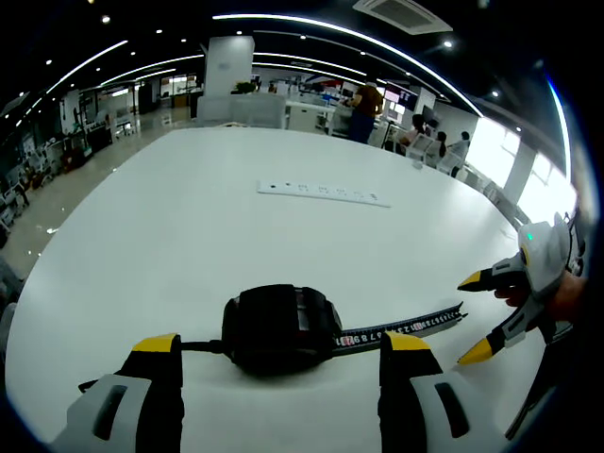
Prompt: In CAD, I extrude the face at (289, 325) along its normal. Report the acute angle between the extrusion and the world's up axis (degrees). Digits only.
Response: 10

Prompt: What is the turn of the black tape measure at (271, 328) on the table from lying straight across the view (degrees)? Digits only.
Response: 6

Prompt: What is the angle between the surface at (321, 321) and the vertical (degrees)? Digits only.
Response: 61

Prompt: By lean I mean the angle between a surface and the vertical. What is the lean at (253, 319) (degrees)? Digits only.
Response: 58

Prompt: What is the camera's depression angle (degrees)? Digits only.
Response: 38

